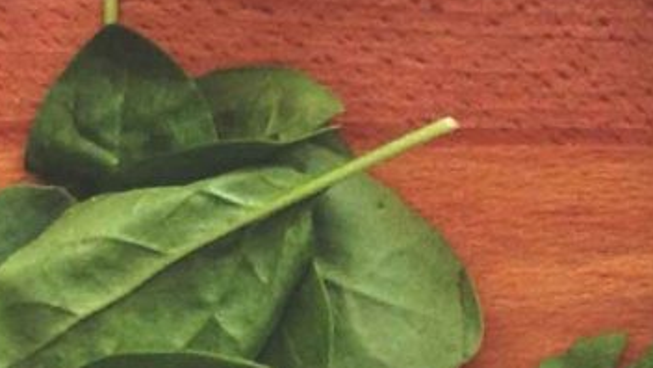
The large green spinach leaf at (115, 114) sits 0.595 m from the camera.
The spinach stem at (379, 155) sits 0.585 m from the camera.
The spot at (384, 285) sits 0.599 m from the camera.
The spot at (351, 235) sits 0.600 m from the camera.
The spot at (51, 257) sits 0.576 m from the camera.
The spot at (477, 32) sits 0.619 m from the camera.
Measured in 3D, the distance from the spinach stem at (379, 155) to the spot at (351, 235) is 0.021 m.
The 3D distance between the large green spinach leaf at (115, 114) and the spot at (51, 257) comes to 0.034 m.
